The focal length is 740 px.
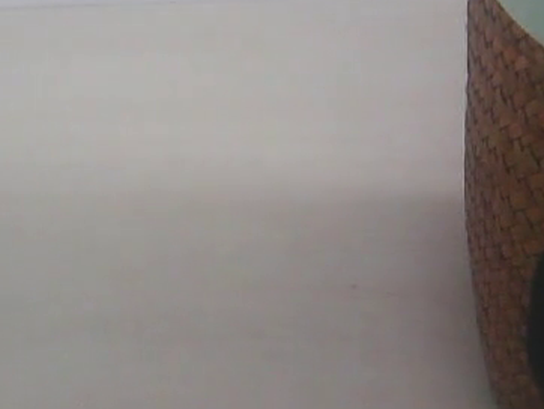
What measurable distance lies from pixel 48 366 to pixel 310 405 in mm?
122

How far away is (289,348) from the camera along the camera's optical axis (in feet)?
1.150

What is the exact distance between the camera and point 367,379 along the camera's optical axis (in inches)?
13.15

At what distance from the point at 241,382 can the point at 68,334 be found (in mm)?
90

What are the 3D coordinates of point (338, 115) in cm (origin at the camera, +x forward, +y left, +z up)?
(50.7, -4.6, 6.2)

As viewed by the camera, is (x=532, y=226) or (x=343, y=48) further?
(x=343, y=48)

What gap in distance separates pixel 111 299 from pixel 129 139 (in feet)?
0.489

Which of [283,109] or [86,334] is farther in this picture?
[283,109]

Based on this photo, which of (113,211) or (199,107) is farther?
(199,107)

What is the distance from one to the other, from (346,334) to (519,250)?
115 millimetres

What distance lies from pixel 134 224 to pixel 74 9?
328mm

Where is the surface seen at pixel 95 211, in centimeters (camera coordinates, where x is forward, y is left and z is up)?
(43.5, 10.4, -0.4)

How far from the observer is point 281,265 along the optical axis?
0.393 meters

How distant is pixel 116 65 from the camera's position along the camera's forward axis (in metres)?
0.578

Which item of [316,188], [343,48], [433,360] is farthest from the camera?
[343,48]

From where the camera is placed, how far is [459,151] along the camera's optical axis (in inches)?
18.38

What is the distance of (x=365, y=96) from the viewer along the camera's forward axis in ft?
1.722

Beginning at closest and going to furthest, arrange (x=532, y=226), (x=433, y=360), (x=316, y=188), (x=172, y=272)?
1. (x=532, y=226)
2. (x=433, y=360)
3. (x=172, y=272)
4. (x=316, y=188)

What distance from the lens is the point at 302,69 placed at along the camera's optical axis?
0.560 meters

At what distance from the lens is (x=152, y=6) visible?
2.180 ft

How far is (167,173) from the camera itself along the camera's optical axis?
463 millimetres

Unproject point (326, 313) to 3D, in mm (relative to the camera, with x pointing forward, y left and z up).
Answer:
(366, -26, -52)

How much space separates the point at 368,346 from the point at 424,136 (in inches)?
7.17
